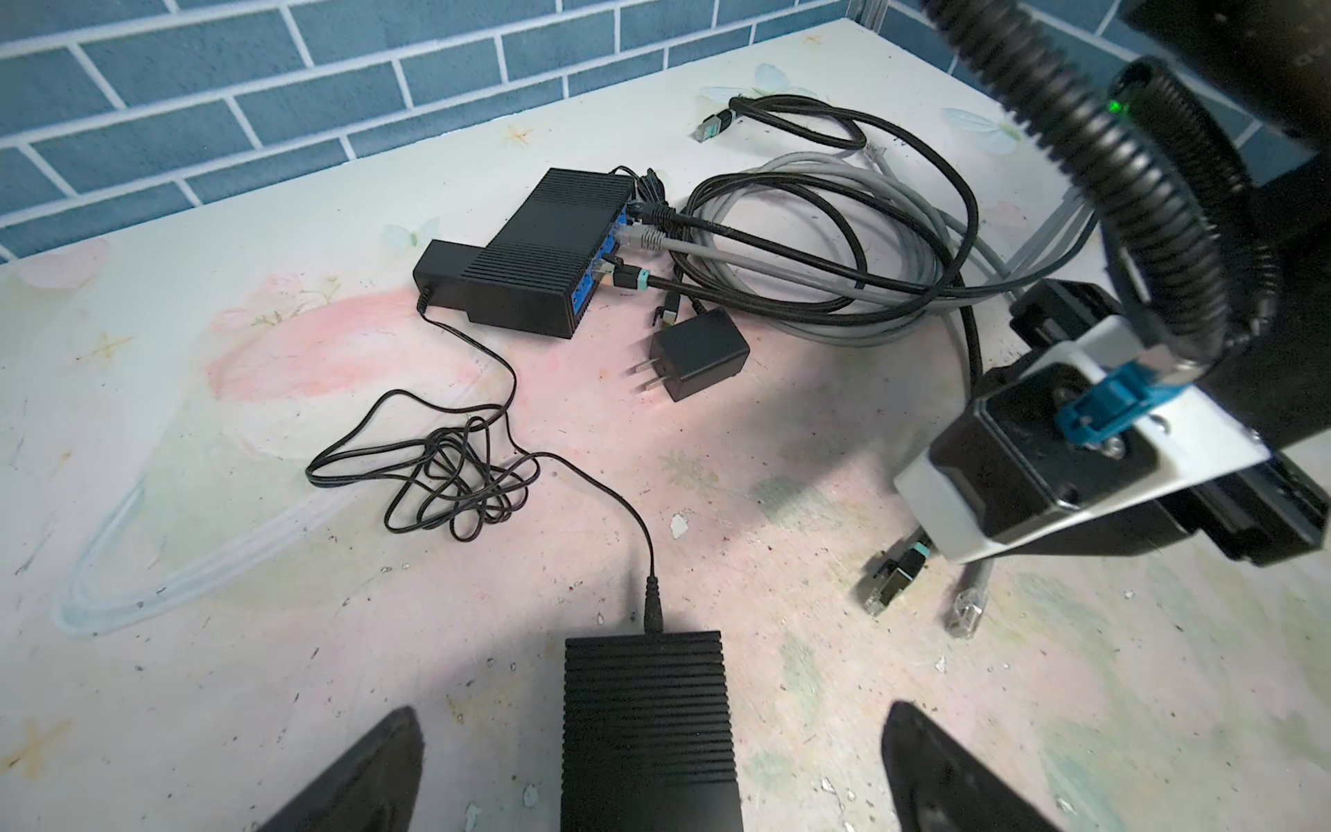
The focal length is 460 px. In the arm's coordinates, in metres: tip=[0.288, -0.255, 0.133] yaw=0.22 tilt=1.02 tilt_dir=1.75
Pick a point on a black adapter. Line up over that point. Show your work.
Black adapter: pixel (699, 351)
Spot straight below the gripper: (629, 744)
Offset right in the image ~ 0.040 m
Offset up in the image ~ 0.185 m
Image right, in the arm's axes = (cos(yaw), sin(yaw)) = (cos(0.22), sin(0.22)) = (0.976, 0.218)
Image up, in the arm's axes = (-sin(yaw), cos(yaw)) = (-0.218, 0.976)
Move = offset right * image right + offset up * image up = 0.040 * (0.976, 0.218) + 0.185 * (-0.218, 0.976) = (-0.001, 0.189) m
Goal = tip + move = (0.288, -0.255) + (-0.001, 0.189) = (0.287, -0.066) m
Length of the move = sqrt((-0.001)**2 + 0.189**2) = 0.189 m
Lined up to begin with (within 0.02 m)? 0.189 >= 0.02, so no
